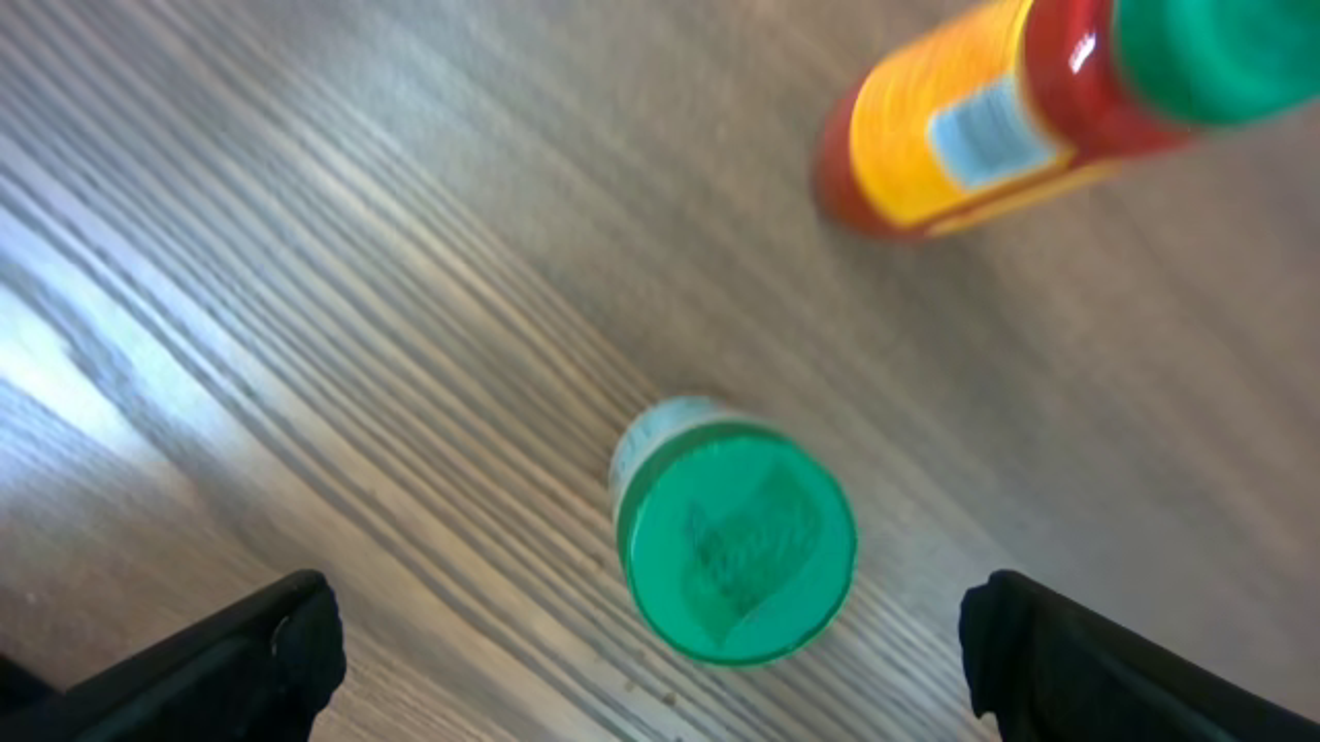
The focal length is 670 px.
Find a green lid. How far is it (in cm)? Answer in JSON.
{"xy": [737, 543], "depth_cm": 18.3}
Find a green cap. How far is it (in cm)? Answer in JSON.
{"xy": [1213, 50], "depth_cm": 11.0}
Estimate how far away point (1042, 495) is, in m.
0.284
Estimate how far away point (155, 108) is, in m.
0.229
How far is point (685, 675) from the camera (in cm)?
27.2
